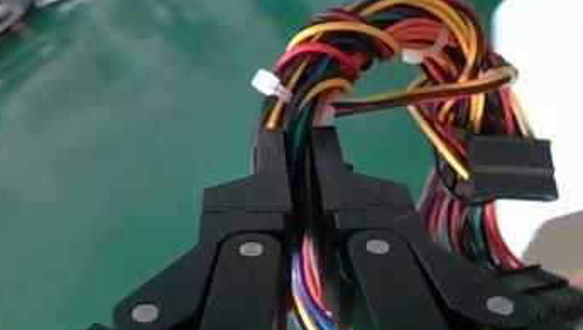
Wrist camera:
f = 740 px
Q: What depth does the camera see the point at <108, 114> at?
A. 16.90 m B. 3.76 m C. 7.97 m
A: B
Q: What depth does the camera see the point at <51, 171> at?
A. 2.06 m B. 3.74 m
A: B
Q: What depth does the camera see the point at <178, 187> at?
A. 2.88 m B. 6.30 m
A: A
Q: What depth does the camera see the point at <4, 181> at?
A. 1.18 m B. 2.18 m C. 4.04 m D. 7.49 m
A: C
Q: What depth does the camera see the point at <151, 183> at?
A. 3.03 m B. 5.09 m
A: A
